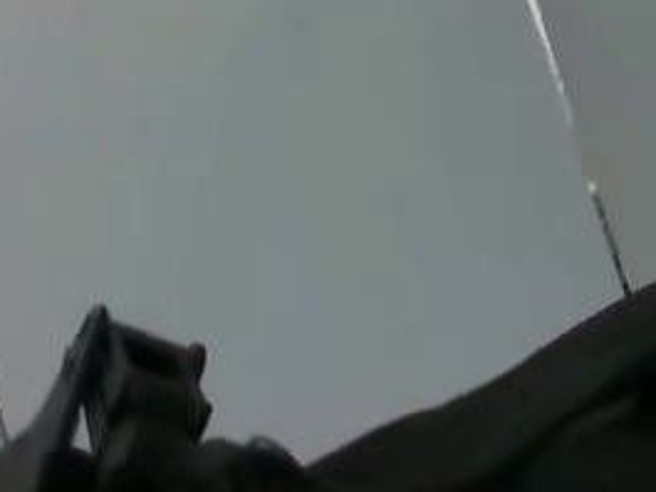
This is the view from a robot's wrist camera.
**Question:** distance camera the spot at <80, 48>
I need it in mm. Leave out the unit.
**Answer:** 882

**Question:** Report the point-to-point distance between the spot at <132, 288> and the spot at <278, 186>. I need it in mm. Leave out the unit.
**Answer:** 107

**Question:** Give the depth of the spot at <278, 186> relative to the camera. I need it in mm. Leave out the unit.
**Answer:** 918

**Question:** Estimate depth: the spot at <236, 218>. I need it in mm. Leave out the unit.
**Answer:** 909

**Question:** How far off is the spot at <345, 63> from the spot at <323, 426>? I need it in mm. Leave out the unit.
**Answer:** 225

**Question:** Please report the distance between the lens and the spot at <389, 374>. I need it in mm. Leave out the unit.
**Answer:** 937

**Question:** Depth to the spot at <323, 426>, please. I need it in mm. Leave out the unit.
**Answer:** 924

